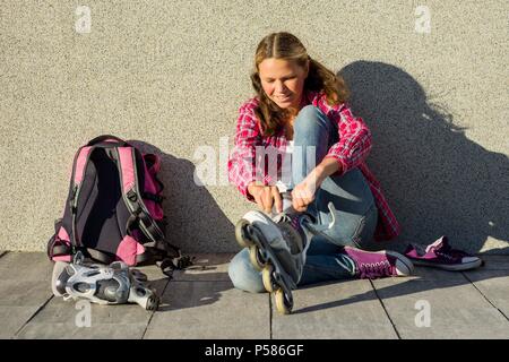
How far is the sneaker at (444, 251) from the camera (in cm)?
339.3
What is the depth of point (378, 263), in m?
3.23
